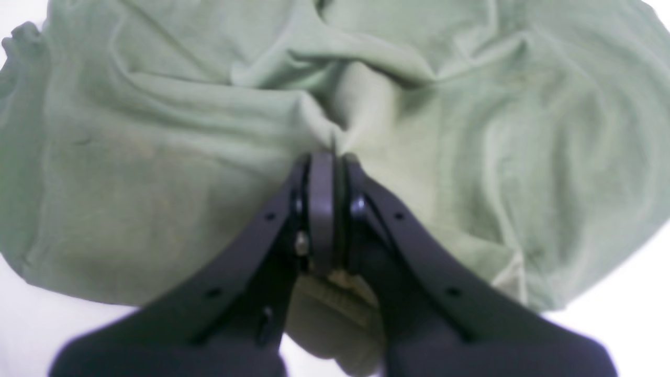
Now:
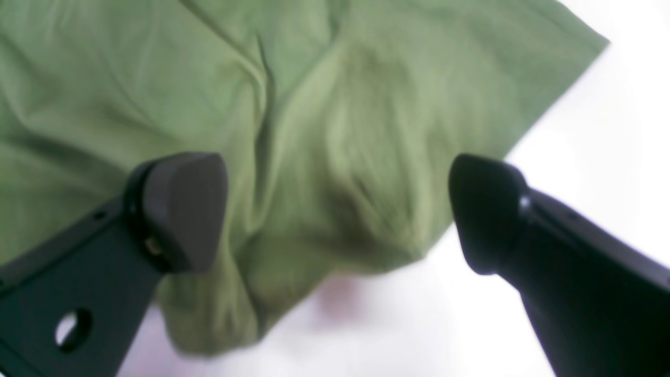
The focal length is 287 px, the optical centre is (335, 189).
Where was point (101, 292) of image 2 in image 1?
on the gripper
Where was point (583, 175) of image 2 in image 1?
out of view
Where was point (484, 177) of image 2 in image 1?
on the gripper
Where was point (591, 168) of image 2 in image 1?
out of view
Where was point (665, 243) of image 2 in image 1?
out of view
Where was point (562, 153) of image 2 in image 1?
out of view
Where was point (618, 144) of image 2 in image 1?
out of view
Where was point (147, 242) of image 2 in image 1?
on the gripper
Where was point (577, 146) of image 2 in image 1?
out of view
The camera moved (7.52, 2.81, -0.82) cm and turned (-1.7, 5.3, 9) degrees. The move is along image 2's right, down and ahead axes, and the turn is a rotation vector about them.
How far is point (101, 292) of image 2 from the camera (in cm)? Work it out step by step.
Same point in image 1: it moves with the camera, so can't triangulate
Depth by eye ≈ 5.8 cm
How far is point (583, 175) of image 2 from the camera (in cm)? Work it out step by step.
Same point in image 1: out of view, so can't triangulate
Depth by eye ≈ 19.4 cm
